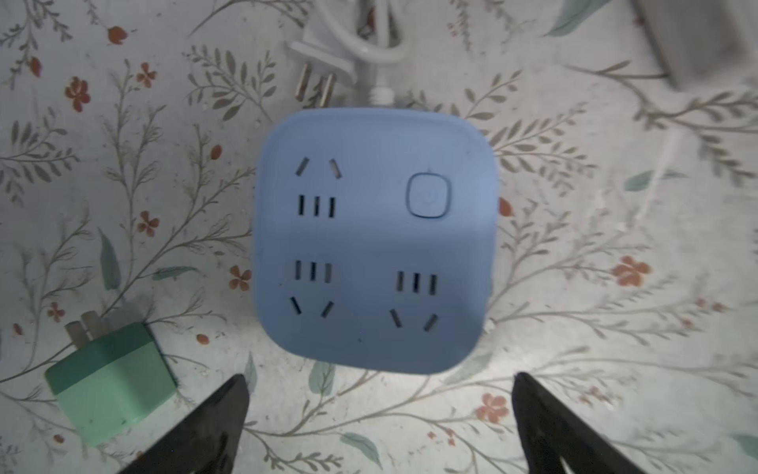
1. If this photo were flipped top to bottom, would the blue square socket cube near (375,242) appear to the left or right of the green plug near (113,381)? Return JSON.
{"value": "right"}
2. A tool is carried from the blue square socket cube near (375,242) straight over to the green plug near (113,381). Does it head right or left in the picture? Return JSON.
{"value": "left"}
